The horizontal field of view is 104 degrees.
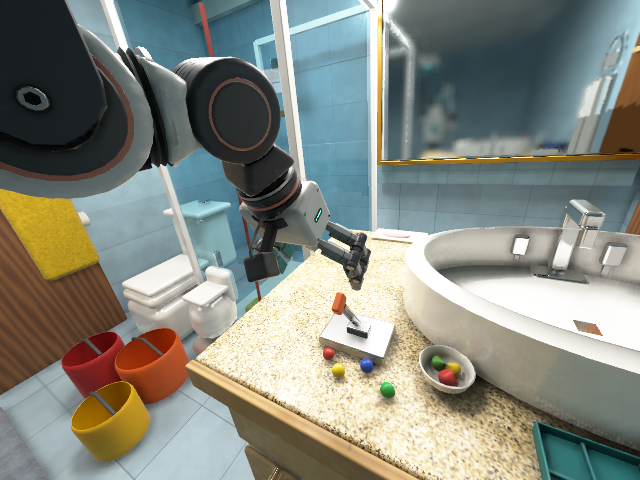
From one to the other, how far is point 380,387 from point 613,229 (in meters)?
2.215

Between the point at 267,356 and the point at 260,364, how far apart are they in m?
0.021

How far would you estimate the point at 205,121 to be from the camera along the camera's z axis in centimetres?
16.7

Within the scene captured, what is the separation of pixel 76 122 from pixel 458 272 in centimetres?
79.4

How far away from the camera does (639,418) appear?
301 mm

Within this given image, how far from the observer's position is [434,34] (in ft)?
5.016

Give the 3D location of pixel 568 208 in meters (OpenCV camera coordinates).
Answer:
(0.599, -0.076, 0.600)

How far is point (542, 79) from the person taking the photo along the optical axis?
139.1 cm

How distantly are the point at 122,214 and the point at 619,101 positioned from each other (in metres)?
3.343

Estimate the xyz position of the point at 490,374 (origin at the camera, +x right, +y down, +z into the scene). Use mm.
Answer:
(278, 219, 406)

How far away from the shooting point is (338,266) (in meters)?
0.824

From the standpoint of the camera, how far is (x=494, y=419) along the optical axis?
37.1 centimetres

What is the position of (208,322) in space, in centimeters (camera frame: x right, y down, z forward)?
(-68.2, 50.5, 152.4)

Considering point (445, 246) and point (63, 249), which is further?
point (63, 249)

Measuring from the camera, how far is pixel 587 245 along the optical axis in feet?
1.750

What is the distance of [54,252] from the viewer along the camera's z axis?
1.652 m

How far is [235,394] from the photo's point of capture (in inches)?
17.55

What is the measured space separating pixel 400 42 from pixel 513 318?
1897mm

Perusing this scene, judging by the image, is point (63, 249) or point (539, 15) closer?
point (539, 15)

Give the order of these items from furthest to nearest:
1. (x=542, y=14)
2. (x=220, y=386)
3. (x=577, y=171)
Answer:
(x=577, y=171)
(x=542, y=14)
(x=220, y=386)

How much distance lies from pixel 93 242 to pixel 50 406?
1.085 metres

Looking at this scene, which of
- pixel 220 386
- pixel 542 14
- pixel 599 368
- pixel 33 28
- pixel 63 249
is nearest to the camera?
pixel 33 28
